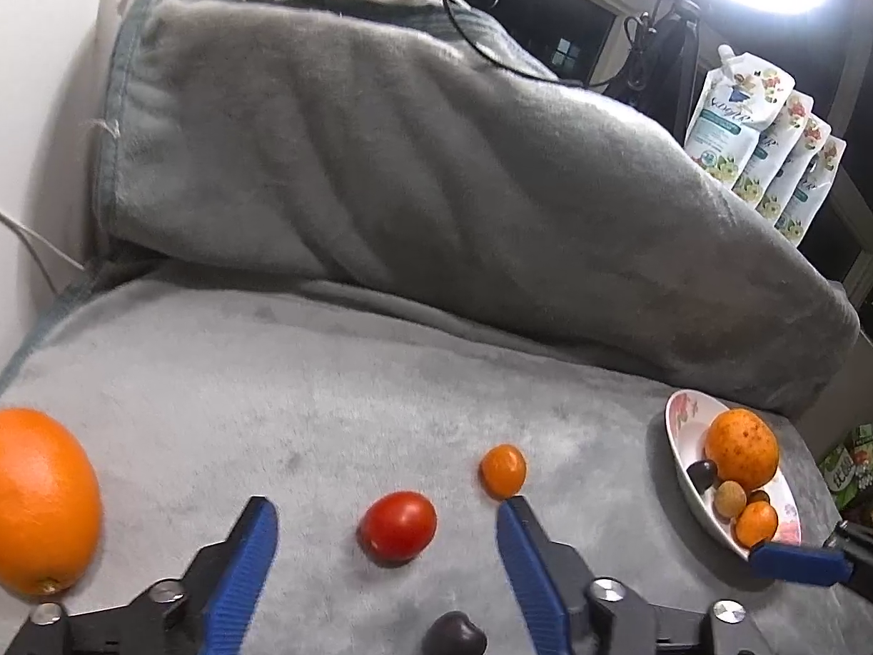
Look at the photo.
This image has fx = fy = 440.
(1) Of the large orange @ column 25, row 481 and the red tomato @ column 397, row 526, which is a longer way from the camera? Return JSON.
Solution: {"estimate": "red tomato"}
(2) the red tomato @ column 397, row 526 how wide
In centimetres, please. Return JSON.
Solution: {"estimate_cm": 3.3}
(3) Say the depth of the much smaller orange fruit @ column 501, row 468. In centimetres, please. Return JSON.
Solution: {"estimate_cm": 22.3}
